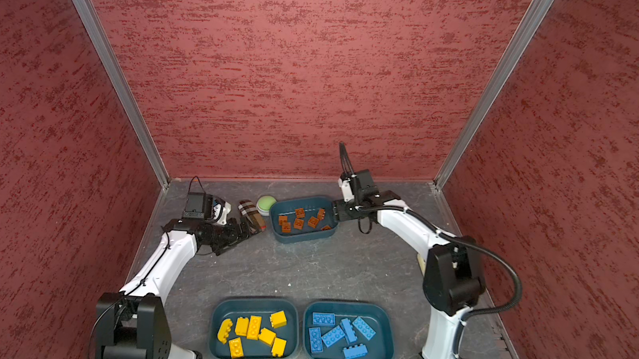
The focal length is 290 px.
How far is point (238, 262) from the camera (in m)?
0.995
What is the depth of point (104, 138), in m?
0.875
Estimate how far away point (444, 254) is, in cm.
51.5
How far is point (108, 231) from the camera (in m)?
0.890
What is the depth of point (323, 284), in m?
0.946
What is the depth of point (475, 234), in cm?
105.3
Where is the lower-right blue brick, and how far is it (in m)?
(368, 332), 0.836 m
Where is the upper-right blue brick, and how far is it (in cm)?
(349, 332), 81.6 cm
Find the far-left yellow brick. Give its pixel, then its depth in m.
(223, 331), 0.815 m
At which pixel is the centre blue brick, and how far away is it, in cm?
(336, 334), 81.8 cm
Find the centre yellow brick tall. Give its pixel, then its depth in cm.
(255, 321), 85.1 cm
